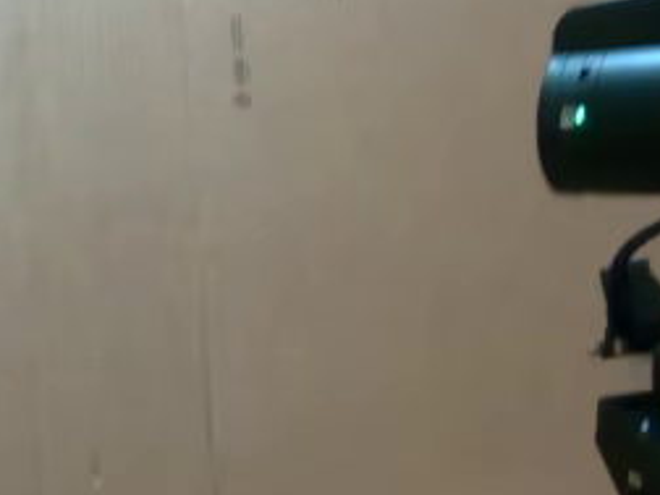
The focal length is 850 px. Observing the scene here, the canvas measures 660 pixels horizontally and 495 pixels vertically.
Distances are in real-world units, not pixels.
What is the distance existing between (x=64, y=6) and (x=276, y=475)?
1.351ft

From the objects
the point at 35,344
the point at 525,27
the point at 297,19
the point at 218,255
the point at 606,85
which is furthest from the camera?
the point at 525,27

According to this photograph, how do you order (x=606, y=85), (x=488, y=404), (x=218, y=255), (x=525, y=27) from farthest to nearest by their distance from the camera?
(x=525, y=27), (x=488, y=404), (x=218, y=255), (x=606, y=85)

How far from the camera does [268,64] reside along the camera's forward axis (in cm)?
73.5

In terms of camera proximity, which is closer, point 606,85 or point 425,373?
point 606,85

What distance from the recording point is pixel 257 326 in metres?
0.703

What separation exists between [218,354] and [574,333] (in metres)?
0.369

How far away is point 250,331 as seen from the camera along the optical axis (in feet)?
2.292

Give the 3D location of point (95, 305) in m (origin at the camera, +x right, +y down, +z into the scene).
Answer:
(-0.180, 0.044, 0.635)

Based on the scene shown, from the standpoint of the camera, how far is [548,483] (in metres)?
0.836

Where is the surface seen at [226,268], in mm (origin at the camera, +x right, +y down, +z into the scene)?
(-85, 17, 695)

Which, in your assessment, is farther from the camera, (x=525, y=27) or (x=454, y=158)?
(x=525, y=27)

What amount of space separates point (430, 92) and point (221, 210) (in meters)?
0.237

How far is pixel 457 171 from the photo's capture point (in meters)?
0.822

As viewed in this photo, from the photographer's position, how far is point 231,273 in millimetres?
696

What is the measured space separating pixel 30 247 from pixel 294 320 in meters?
0.229

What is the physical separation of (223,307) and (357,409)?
150mm

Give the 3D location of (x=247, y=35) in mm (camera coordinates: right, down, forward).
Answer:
(-72, -177, 729)

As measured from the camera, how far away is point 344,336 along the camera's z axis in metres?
0.743

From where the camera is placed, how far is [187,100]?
0.695 meters

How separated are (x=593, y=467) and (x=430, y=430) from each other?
18.9 cm

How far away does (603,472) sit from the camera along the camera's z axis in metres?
0.871

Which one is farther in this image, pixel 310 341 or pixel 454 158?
pixel 454 158
